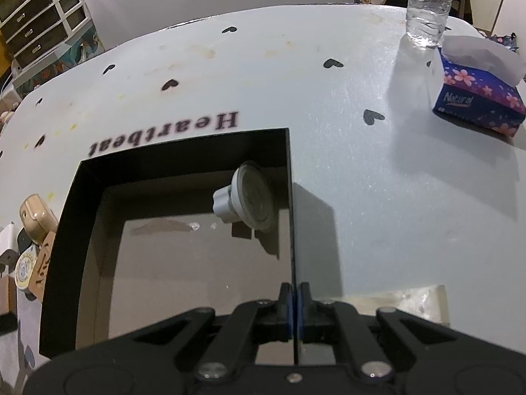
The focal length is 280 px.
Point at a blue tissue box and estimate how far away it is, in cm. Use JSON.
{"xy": [480, 92], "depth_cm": 23.6}
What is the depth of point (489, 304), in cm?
19.2
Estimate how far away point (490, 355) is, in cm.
5.0
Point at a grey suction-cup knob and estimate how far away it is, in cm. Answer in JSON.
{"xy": [248, 201], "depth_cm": 20.2}
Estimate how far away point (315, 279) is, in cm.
21.5
